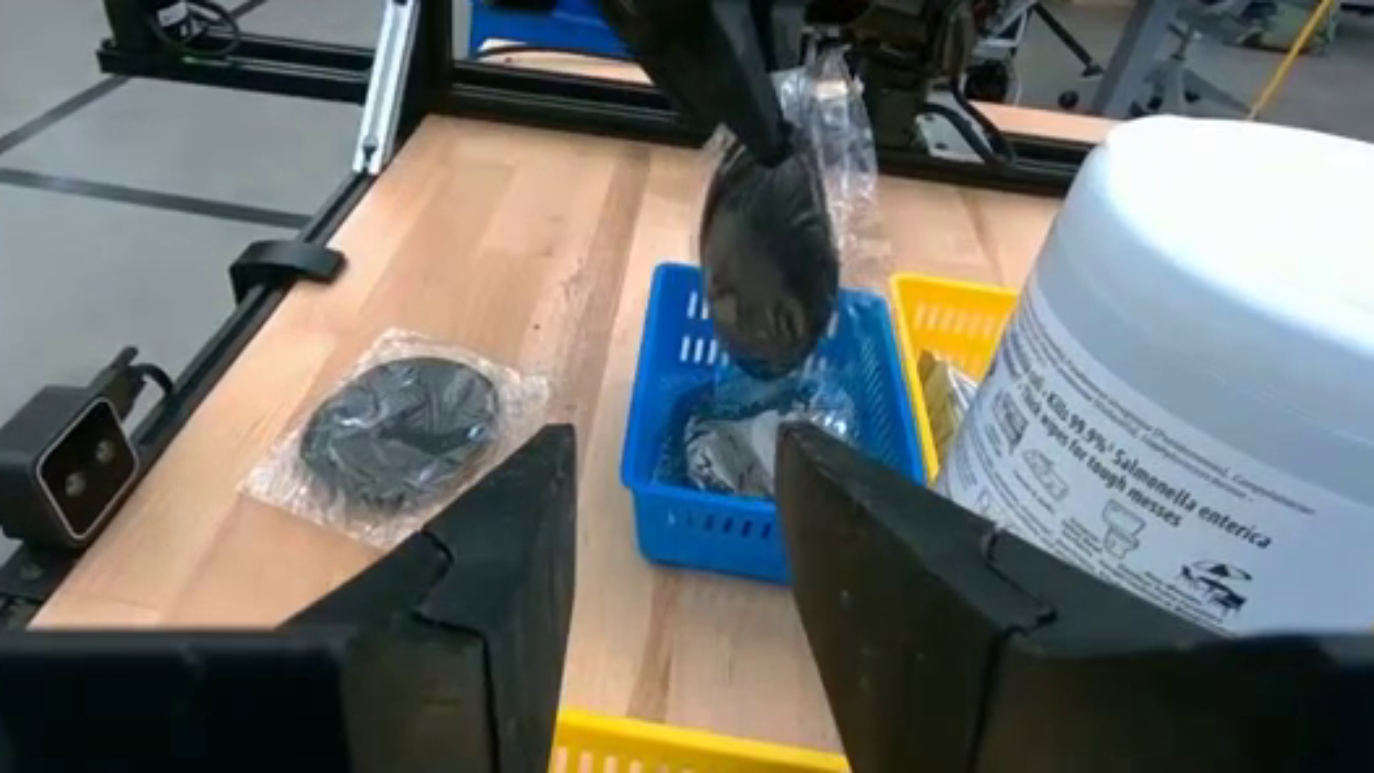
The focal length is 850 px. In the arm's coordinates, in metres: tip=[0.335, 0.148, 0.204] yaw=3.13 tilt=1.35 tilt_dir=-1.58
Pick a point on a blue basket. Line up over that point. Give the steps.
Blue basket: pixel (758, 437)
Spot straight below the gripper: below the picture
Offset right in the picture ≈ 0.057 m
Offset up in the picture ≈ 0.166 m
Picture right, in the arm's axes = (cos(yaw), sin(yaw)) = (cos(3.13), sin(3.13)) = (-1.000, 0.012)
Picture up, in the arm's axes = (-sin(yaw), cos(yaw)) = (-0.012, -1.000)
Move = offset right * picture right + offset up * picture up = 0.057 * (-1.000, 0.012) + 0.166 * (-0.012, -1.000) = (-0.059, -0.165) m
Goal = tip + move = (0.335, 0.148) + (-0.059, -0.165) = (0.276, -0.017) m
Length of the move = sqrt((-0.059)^2 + (-0.165)^2) = 0.175 m
Lined up to begin with (within 0.02 m)? 0.175 >= 0.02, so no
